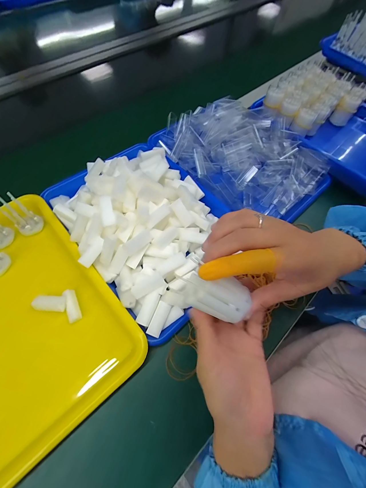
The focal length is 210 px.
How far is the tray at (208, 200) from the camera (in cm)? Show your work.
Endpoints: (70, 177), (179, 331)
Actual size ~ 31.1 cm
Size in pixels = sqrt((179 - 70)**2 + (331 - 177)**2) = 189 px
Depth = focal length * actual size / size in pixels = 210 * 31.1 / 189 = 34.6 cm
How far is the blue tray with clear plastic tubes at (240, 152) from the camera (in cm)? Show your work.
Endpoints: (168, 118), (292, 221)
Actual size ~ 33.8 cm
Size in pixels = sqrt((292 - 168)**2 + (221 - 118)**2) = 161 px
Depth = focal length * actual size / size in pixels = 210 * 33.8 / 161 = 44.1 cm
